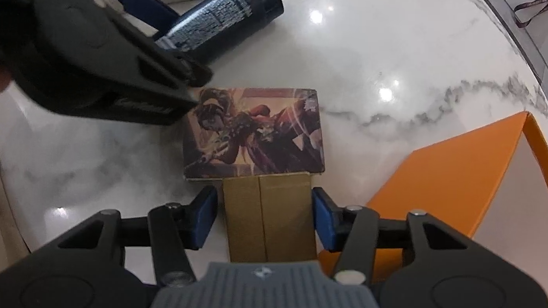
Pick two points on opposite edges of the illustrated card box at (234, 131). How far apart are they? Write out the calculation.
Actual span ≈ 8.4 cm
Edge pixels: (184, 134), (320, 127)
Span in the image = √((320 − 184)² + (134 − 127)²) = 136 px
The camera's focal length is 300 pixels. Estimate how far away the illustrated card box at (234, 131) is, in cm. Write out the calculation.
Distance from the camera = focal length × actual span ÷ span in the image = 300 × 8.4 ÷ 136 = 18.5 cm
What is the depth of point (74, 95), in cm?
6.6
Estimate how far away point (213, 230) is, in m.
0.180
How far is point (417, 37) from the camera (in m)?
0.255
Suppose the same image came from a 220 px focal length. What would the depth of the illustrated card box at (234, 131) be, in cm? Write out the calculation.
Distance from the camera = focal length × actual span ÷ span in the image = 220 × 8.4 ÷ 136 = 13.6 cm
